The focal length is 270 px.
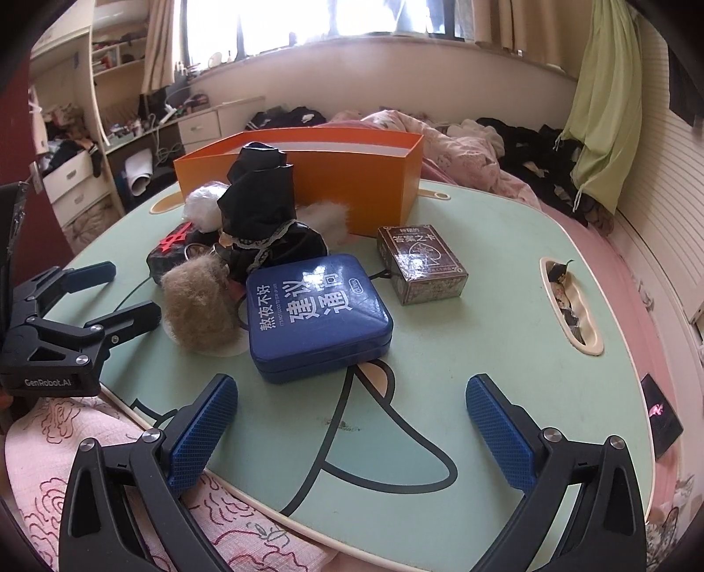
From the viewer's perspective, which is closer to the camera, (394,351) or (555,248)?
(394,351)

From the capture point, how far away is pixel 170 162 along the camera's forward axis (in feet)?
4.558

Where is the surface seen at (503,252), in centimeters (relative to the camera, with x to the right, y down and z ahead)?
(12.6, -3.9, 20.0)

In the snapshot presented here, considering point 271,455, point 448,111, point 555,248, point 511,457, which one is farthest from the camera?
point 448,111

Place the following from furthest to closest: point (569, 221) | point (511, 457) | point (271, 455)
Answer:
point (569, 221), point (271, 455), point (511, 457)

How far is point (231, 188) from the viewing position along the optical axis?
0.403 feet

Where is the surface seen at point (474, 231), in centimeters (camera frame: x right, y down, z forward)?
(11.1, -6.1, 22.4)

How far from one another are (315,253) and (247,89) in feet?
6.078

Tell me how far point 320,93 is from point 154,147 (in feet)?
4.077

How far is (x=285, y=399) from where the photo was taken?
0.367 ft

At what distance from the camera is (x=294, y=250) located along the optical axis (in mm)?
150

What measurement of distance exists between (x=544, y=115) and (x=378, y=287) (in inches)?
55.88

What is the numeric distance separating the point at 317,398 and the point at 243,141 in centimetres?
34.3

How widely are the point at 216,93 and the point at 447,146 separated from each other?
1.770m

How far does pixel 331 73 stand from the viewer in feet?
3.575

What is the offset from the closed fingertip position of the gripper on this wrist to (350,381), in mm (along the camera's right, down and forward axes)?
(-2, 1, -10)

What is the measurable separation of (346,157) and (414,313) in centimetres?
11.5

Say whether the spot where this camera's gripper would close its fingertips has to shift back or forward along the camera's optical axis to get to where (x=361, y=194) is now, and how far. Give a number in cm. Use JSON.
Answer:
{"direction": "forward", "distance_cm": 5.9}

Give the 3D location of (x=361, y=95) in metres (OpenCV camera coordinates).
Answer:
(0.050, -1.071, 1.132)

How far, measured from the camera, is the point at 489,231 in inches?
8.92

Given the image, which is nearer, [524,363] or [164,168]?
[524,363]

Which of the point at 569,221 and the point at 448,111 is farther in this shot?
the point at 448,111

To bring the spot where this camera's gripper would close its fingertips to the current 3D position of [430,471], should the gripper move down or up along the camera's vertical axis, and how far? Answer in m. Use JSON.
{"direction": "down", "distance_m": 0.031}

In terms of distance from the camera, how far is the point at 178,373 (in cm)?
11.7

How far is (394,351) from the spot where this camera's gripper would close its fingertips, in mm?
22

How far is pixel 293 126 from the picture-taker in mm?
1174

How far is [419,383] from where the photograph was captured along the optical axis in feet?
0.386
